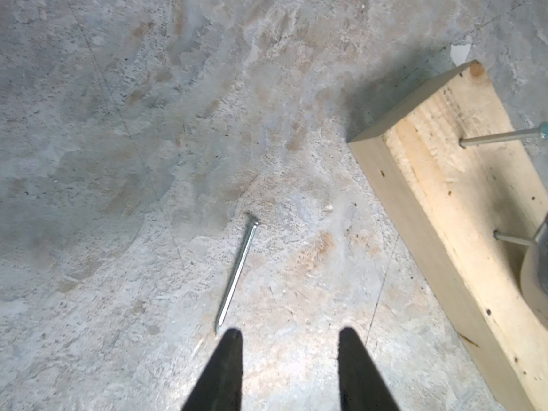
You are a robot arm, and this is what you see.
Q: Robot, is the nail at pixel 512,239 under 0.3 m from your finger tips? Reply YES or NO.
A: YES
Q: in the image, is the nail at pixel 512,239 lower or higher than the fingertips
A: Higher
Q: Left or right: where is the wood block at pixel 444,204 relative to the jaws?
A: Right
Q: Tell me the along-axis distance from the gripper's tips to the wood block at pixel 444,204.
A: 7.9 cm
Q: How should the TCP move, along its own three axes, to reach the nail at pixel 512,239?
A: Right: 12.2 cm; down: 2.6 cm; forward: 7.3 cm
